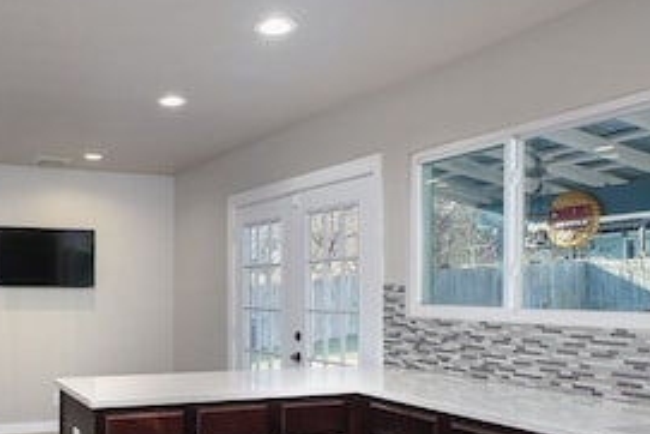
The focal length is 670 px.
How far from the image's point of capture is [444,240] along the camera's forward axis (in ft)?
12.5

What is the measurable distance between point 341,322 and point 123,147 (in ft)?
7.80

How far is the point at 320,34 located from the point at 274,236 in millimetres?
2172

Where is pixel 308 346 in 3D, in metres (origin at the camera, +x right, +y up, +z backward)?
(-0.14, -0.90, -4.67)

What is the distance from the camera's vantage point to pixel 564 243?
328 cm

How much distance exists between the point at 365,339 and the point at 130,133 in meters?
2.31

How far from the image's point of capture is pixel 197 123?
4.76m

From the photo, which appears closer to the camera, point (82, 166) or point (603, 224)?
point (603, 224)

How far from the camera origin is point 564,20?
10.7 feet

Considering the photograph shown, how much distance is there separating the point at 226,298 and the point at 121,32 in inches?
121

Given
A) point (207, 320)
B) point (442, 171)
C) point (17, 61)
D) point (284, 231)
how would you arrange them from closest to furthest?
point (17, 61)
point (442, 171)
point (284, 231)
point (207, 320)

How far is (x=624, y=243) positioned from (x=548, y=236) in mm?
368

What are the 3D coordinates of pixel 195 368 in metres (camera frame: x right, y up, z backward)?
(-1.23, -1.43, -6.12)

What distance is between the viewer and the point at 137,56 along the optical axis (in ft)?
10.9

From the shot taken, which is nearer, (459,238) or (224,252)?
(459,238)

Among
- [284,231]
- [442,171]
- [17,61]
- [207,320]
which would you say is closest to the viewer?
[17,61]

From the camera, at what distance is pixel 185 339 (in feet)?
20.8

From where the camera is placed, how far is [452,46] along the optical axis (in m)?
3.52

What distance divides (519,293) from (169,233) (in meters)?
4.11

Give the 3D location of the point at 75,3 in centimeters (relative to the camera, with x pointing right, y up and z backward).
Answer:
(-103, 88, -268)

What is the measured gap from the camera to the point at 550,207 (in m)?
3.37

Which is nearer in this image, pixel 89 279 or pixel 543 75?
pixel 543 75

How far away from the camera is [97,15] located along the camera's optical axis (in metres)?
2.82
